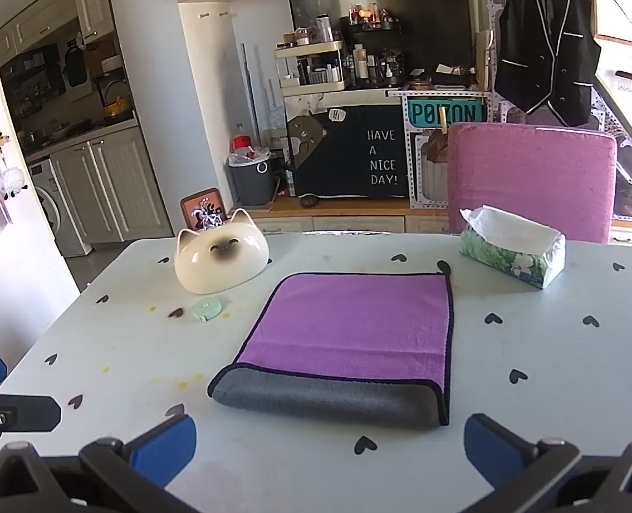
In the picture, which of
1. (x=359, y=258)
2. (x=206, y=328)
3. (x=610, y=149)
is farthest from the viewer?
(x=610, y=149)

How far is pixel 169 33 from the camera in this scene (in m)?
1.82

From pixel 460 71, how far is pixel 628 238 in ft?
4.08

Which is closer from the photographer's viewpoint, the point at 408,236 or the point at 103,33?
the point at 408,236

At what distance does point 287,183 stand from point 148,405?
199.6cm

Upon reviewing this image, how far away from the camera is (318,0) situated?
77.13 inches

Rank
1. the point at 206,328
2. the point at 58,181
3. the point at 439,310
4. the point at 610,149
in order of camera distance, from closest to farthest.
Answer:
1. the point at 439,310
2. the point at 206,328
3. the point at 610,149
4. the point at 58,181

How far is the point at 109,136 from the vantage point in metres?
2.25

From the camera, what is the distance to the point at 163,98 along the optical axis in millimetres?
2033

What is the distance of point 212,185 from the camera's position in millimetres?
2259

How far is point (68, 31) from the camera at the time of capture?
2226 millimetres

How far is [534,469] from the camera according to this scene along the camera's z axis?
65 mm

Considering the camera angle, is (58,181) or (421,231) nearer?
(421,231)

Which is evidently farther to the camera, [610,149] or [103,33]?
[103,33]

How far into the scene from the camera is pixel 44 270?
1.21m

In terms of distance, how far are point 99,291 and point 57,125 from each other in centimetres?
283.4

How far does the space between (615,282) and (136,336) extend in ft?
2.74

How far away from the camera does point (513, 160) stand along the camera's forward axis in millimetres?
1532

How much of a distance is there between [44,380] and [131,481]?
27.47 inches

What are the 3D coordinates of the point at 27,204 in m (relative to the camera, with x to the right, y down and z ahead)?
(-0.952, -0.207, 1.124)

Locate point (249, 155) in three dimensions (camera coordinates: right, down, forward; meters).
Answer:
(-0.371, -0.568, 2.250)

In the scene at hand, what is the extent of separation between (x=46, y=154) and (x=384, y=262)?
2.77 m

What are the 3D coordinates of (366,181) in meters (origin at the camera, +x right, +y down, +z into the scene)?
(0.256, -0.387, 2.097)
